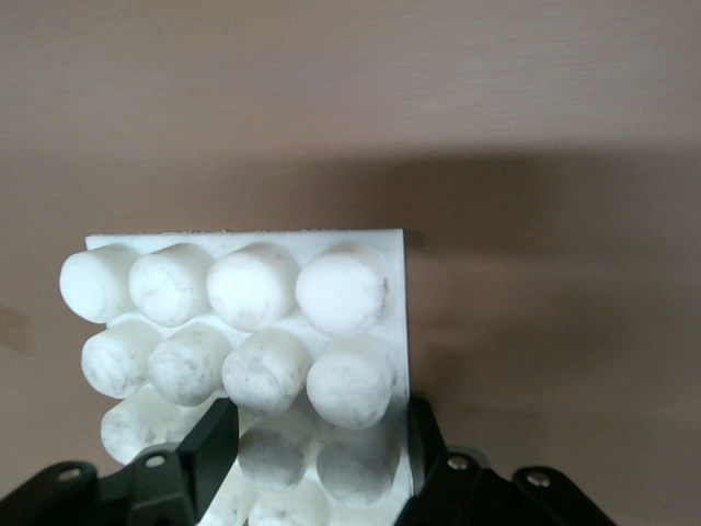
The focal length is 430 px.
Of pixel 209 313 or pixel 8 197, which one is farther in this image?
pixel 8 197

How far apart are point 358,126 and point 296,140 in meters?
0.02

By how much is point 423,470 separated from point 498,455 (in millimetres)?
43

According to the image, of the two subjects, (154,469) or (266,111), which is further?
(266,111)

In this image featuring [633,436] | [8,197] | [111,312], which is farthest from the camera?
[8,197]

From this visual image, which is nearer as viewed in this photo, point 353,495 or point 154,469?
point 154,469

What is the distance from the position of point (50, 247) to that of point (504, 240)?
0.599 ft

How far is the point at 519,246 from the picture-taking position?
0.13 meters

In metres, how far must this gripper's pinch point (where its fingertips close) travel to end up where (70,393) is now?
0.13

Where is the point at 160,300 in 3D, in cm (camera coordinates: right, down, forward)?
(-6.6, 1.2, 14.5)

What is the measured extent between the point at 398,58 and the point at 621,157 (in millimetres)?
67

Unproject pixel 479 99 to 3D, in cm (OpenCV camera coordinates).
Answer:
(3.5, -4.6, 11.8)

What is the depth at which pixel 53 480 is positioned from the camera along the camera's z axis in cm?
10.4

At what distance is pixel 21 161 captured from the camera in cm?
17.1

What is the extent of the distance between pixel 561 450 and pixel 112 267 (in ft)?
0.55

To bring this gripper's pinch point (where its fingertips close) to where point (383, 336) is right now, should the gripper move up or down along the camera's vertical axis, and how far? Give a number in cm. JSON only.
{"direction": "up", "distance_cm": 3.6}

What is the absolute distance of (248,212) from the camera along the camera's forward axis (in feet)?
0.49

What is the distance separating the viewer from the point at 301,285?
13.1 centimetres

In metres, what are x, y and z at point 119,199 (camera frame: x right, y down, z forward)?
(-0.090, -0.025, 0.163)

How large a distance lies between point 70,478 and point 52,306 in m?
0.11

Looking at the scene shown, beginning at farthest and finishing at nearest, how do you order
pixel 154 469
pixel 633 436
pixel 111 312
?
pixel 111 312 > pixel 633 436 > pixel 154 469

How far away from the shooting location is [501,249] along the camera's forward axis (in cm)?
12.8

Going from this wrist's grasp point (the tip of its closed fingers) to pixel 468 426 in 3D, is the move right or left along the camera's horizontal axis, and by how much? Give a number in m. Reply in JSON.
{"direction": "right", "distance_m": 0.051}

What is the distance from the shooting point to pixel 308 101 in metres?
0.13

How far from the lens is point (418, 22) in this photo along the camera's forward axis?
0.12m

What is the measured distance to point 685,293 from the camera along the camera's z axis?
0.384 feet

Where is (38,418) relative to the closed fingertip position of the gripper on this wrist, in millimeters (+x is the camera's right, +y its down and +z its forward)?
(-149, 18, 50)
